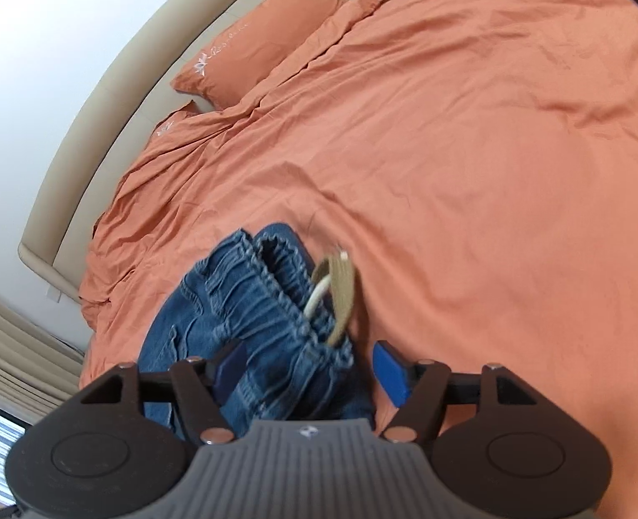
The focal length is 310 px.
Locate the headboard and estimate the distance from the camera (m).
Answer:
(105, 129), 0.989 m

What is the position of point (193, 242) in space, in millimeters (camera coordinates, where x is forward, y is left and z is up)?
(511, 217, 30)

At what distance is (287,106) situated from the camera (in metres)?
0.55

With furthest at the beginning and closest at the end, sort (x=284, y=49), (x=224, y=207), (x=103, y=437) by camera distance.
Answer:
(x=284, y=49)
(x=224, y=207)
(x=103, y=437)

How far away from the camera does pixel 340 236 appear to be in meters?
0.24

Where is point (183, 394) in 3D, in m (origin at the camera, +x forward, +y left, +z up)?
(0.071, 0.036, -0.035)

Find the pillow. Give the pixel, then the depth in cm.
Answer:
(255, 45), 83.5 cm

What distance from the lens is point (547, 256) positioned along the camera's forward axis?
131mm

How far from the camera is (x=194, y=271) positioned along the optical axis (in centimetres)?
27.5

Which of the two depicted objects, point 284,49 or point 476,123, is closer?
point 476,123

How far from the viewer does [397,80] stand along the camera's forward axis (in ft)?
1.04

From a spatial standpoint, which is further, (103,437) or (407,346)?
(407,346)

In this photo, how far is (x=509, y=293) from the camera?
136 mm

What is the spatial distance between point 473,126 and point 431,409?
0.22m

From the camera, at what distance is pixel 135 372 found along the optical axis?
0.250 ft

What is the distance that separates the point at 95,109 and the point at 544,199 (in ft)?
4.73

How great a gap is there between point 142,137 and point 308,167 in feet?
3.50

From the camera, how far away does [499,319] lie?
0.440 ft

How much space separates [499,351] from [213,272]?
0.724 ft
